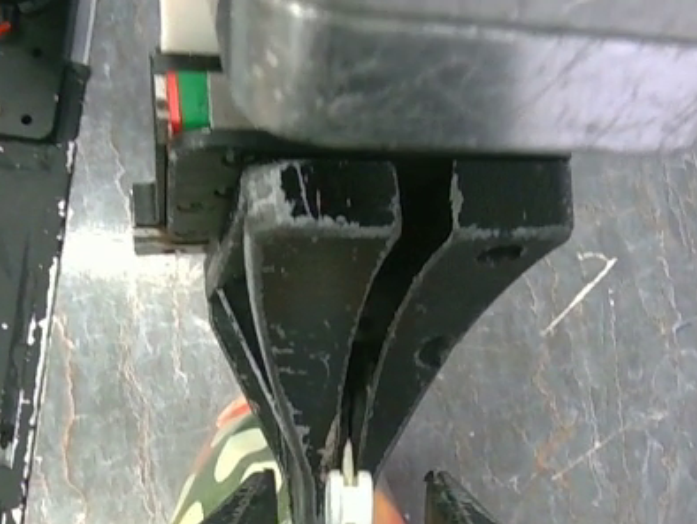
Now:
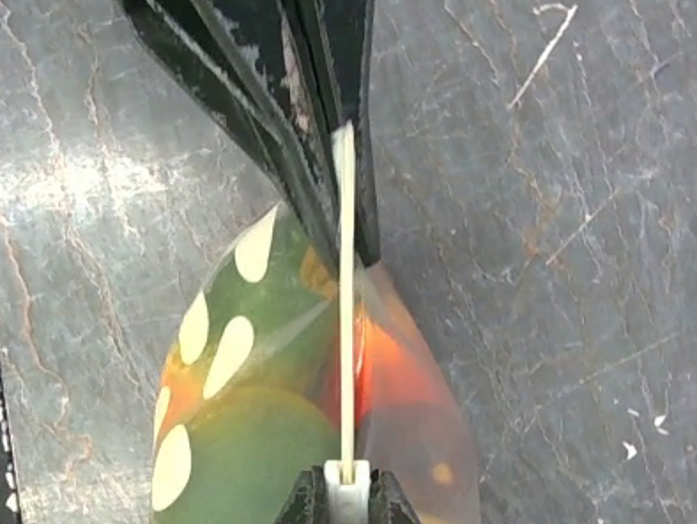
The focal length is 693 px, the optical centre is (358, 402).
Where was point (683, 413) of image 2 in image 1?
out of view
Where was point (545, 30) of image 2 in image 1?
[585, 274]
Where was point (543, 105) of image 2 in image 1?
[573, 337]
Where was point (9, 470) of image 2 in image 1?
out of view
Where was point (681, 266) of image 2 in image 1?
[677, 505]
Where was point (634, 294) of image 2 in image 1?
[628, 523]
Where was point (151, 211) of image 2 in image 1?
[203, 361]
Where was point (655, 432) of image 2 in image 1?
out of view
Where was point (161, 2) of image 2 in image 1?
moved
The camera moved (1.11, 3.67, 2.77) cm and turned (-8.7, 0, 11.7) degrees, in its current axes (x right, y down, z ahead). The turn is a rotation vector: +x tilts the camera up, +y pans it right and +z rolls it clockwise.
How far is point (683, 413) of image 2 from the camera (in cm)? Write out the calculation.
Same point in image 1: out of view, so can't triangulate
Depth by eye ≈ 41.1 cm
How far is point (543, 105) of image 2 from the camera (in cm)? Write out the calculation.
Same point in image 1: (573, 337)
Lens distortion: small
Corrected for the turn = (573, 337) rotated by (8.7, 0, -11.7) degrees = (551, 185)
Shift in y = 185 − 105 = 80 px
Pixels from centre = 185 − 402 = -217 px
Depth = (focal length × move down − pixels from centre × move ahead) / shift = (693 × 3.67 − (-217) × 2.77) / 80 = (2543.31 − (-601.09)) / 80 = 3144.4 / 80 = 39.3 cm
